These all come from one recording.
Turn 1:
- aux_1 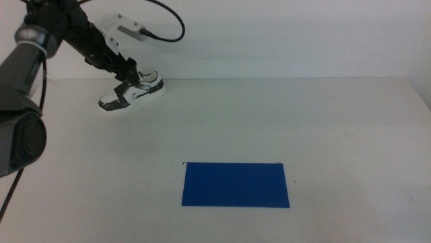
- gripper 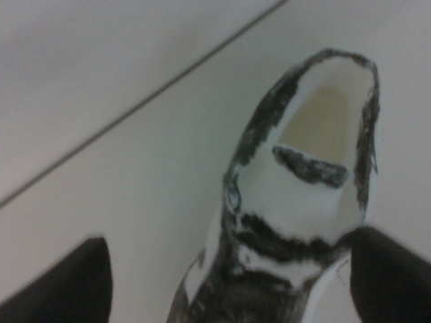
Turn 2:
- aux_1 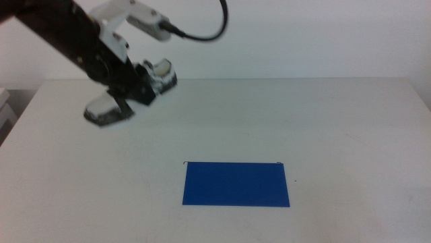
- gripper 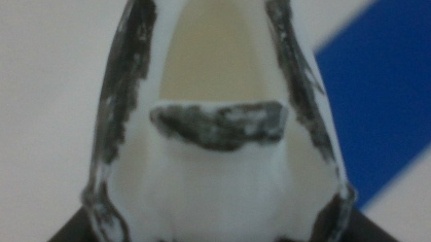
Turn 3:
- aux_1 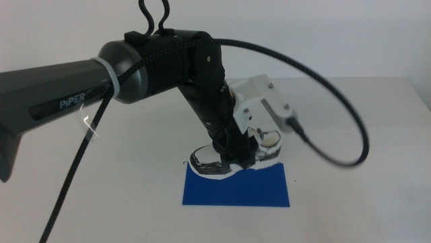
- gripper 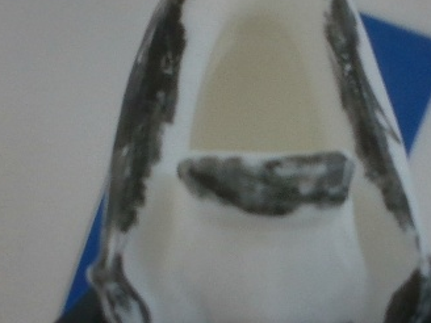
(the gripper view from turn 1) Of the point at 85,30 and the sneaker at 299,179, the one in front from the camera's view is the sneaker at 299,179.
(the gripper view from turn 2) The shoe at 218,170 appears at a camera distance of 0.094m.
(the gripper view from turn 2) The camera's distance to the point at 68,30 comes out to 0.323m.
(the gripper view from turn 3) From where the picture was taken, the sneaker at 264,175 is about 0.098m away.
